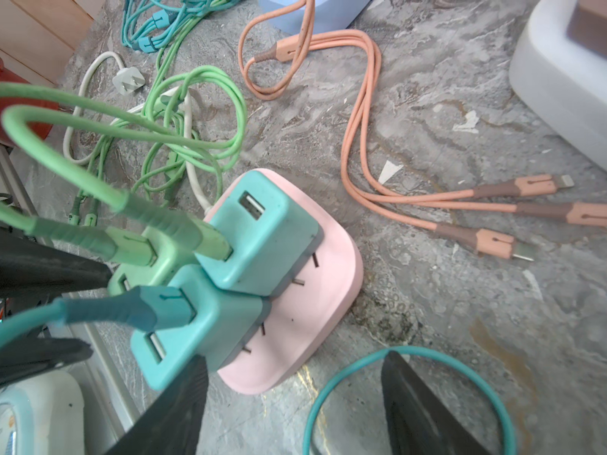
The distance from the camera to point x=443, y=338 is 126 millimeters.
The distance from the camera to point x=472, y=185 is 138 millimeters.
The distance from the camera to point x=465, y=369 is 120 millimeters.
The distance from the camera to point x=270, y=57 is 207 millimeters.
